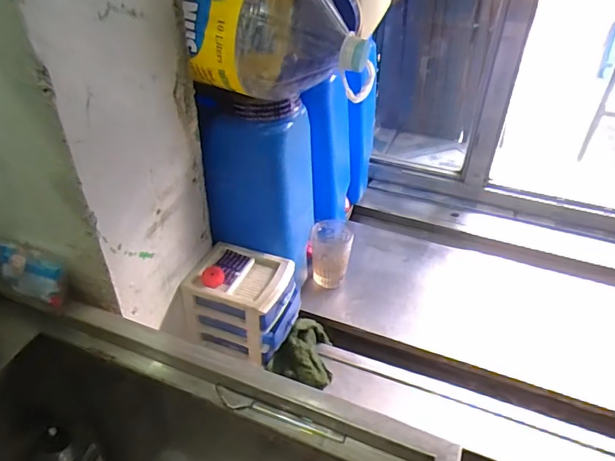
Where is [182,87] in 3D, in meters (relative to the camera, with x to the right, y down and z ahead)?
(-0.181, -0.206, 0.703)

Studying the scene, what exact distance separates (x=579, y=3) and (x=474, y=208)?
4.341 ft

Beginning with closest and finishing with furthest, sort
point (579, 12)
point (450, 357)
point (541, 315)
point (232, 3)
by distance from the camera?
point (232, 3) → point (450, 357) → point (541, 315) → point (579, 12)

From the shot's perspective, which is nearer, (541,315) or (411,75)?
(541,315)

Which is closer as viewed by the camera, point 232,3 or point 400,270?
point 232,3

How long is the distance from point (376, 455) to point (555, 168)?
4.309 feet

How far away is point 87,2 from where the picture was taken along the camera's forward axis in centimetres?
51.6

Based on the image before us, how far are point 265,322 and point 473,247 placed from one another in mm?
691

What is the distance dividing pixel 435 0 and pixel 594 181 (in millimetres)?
723

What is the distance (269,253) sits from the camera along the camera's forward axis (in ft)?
2.92

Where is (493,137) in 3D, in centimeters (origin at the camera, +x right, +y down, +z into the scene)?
(45.4, -22.8, 120.2)

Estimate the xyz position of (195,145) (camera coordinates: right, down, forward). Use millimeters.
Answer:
(-178, -135, 773)

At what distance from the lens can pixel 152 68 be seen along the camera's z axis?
2.095ft

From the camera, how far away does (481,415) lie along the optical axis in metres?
0.86

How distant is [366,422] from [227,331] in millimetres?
369

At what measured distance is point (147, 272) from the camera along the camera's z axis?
0.73 meters

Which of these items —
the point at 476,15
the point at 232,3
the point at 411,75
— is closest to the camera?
the point at 232,3

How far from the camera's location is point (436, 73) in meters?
1.55

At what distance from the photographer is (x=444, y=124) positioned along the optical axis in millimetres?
1618

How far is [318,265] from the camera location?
3.368ft

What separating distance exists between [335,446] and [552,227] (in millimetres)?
925

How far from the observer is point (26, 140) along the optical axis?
1.867ft

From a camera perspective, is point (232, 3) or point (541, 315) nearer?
point (232, 3)
